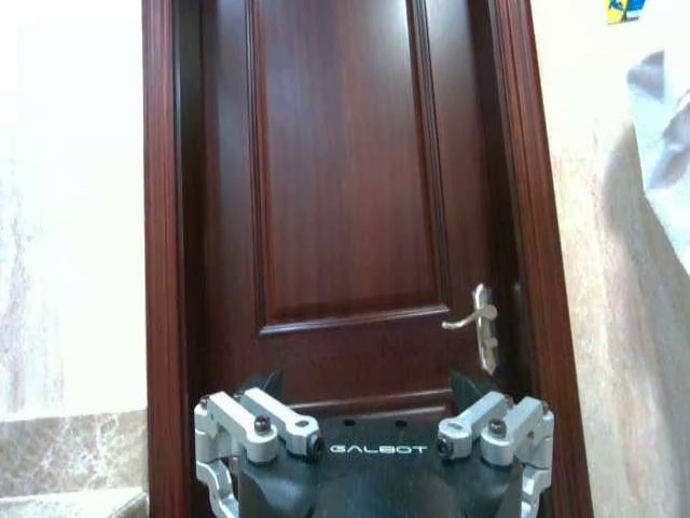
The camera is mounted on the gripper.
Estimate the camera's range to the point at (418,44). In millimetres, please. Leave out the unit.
845
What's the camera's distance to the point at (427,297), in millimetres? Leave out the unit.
791
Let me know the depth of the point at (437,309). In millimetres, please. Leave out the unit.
787
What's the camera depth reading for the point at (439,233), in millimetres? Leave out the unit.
801
